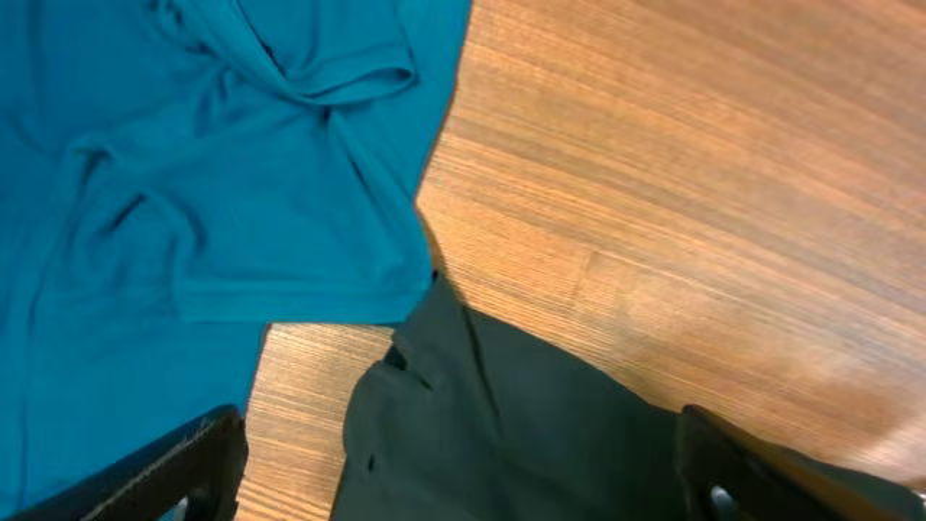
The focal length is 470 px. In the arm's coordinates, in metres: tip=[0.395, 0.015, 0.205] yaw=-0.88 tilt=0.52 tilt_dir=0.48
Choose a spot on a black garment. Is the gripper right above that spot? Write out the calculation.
Black garment: pixel (497, 433)
Going straight down, the gripper lands at: (422, 332)
Error right in the image: about 0.051 m
Error up in the image: about -0.070 m
Image right, in the arm's axes = (cos(yaw), sin(yaw)) = (cos(-0.88), sin(-0.88)) = (0.637, -0.771)
Image up, in the arm's axes = (-sin(yaw), cos(yaw)) = (0.771, 0.637)
Move = error right * image right + error up * image up = 0.051 * (0.637, -0.771) + (-0.070) * (0.771, 0.637) = (-0.021, -0.084) m
Target = tip + move = (0.395, 0.015) + (-0.021, -0.084) = (0.374, -0.069) m
Length of the move = sqrt((-0.021)^2 + (-0.084)^2) = 0.087 m
Lined up (within 0.02 m)? 0.087 >= 0.02, so no
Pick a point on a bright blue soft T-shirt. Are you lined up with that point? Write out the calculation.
Bright blue soft T-shirt: pixel (220, 123)
Going straight down, the gripper lands at: (422, 332)
Error right in the image: about -0.123 m
Error up in the image: about 0.125 m
Image right, in the arm's axes = (cos(yaw), sin(yaw)) = (cos(-0.88), sin(-0.88)) = (0.637, -0.771)
Image up, in the arm's axes = (-sin(yaw), cos(yaw)) = (0.771, 0.637)
Move = error right * image right + error up * image up = -0.123 * (0.637, -0.771) + 0.125 * (0.771, 0.637) = (0.018, 0.174) m
Target = tip + move = (0.395, 0.015) + (0.018, 0.174) = (0.413, 0.189) m
Length of the move = sqrt(0.018^2 + 0.174^2) = 0.175 m
Lined up (within 0.02 m)? 0.175 >= 0.02, so no
